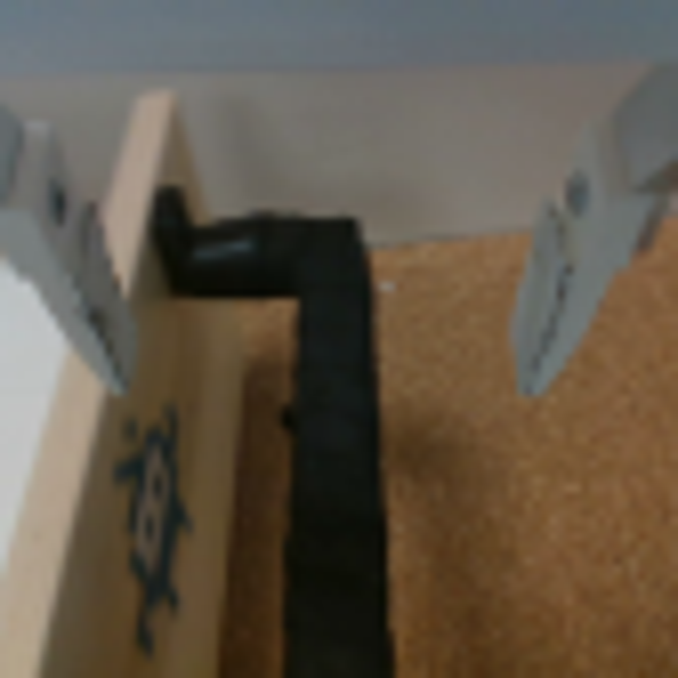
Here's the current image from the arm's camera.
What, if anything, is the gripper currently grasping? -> Nothing; its jaws are open.
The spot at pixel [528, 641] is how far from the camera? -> 36.7 centimeters
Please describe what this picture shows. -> A black, angular handle-like object is attached to a light wooden panel and extends over a speckled brown surface, with two grey gripper jaws open on either side.
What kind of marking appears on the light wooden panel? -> A dark blue printed design.
